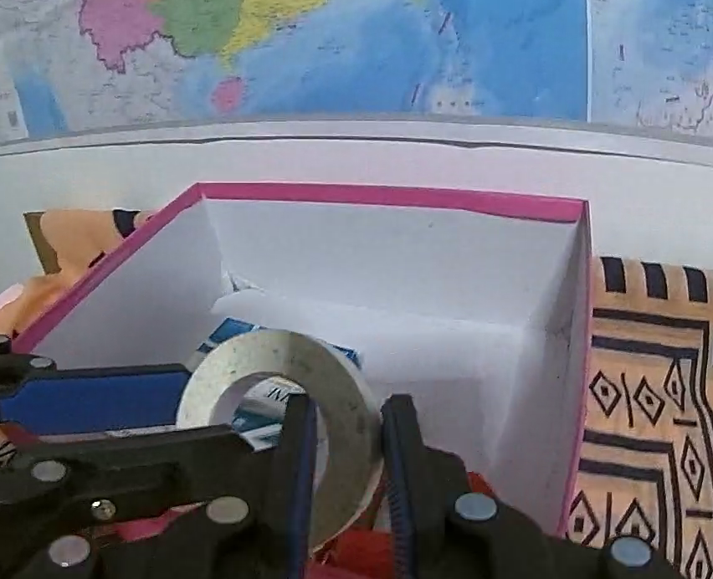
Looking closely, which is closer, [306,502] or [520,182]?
[306,502]

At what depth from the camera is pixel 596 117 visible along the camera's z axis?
0.286 metres

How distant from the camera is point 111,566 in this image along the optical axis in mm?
66

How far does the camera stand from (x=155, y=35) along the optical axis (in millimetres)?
386

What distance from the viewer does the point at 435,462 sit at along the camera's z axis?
94 millimetres

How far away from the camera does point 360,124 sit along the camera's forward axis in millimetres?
359

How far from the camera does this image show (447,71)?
0.311m

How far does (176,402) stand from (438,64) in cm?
26.8

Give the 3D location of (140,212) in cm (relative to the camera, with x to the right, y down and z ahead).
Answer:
(-22.1, -7.8, 49.0)

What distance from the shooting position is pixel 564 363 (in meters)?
0.318

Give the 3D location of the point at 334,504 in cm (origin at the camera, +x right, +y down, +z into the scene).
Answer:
(-0.5, 5.2, 11.7)

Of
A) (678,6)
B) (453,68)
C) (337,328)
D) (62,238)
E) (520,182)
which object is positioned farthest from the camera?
(62,238)

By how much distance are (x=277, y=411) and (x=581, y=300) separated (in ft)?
0.591

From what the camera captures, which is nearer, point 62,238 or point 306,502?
point 306,502

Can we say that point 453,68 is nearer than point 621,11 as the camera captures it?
No

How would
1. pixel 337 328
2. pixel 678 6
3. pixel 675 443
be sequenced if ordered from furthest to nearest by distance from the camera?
pixel 337 328 → pixel 675 443 → pixel 678 6

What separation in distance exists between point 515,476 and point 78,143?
54.3 cm

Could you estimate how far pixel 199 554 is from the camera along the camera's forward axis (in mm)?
67

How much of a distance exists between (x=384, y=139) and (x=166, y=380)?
0.268 metres

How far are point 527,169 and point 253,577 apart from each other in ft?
1.033

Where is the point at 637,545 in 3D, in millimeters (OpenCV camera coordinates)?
(44, 40, 65)

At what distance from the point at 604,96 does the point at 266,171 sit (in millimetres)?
271

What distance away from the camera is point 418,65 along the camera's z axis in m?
0.317
